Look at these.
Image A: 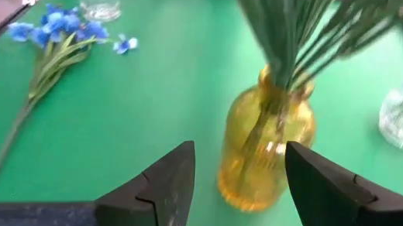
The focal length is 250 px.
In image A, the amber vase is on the right.
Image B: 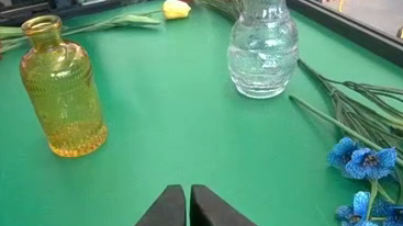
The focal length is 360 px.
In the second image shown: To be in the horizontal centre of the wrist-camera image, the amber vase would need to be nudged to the right.
